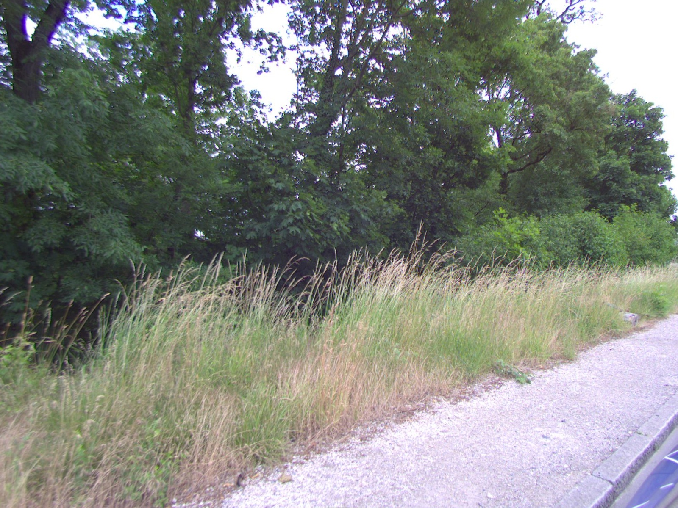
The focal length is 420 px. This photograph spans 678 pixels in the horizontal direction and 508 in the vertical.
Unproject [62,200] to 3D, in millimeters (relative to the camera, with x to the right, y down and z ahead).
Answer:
(-4200, -783, 6407)

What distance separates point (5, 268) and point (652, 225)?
71.3 ft

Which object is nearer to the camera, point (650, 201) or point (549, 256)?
point (549, 256)

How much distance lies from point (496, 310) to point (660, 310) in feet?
19.0

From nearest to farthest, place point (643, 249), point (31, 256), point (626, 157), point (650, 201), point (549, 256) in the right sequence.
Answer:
1. point (31, 256)
2. point (549, 256)
3. point (643, 249)
4. point (626, 157)
5. point (650, 201)

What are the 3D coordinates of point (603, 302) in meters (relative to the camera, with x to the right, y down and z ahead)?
(4.60, 0.81, 7.32)

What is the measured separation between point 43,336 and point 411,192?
9.20 metres

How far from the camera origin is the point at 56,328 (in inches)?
305

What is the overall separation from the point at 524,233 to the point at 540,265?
0.84 meters

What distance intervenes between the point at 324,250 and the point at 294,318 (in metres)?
2.33

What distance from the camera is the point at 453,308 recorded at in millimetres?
6264

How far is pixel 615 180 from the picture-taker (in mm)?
22552

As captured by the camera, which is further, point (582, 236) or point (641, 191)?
point (641, 191)

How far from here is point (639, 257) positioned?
16865mm

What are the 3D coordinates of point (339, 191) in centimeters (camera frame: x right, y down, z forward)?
(1, -137, 967)

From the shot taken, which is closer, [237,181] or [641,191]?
[237,181]

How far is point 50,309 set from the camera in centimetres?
859

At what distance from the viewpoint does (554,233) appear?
38.3ft

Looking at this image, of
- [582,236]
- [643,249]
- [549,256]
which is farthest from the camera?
[643,249]

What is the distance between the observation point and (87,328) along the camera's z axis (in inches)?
375

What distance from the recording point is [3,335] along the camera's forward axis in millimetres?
7348

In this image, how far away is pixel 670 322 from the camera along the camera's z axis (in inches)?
352

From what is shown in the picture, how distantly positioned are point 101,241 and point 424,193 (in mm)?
8317
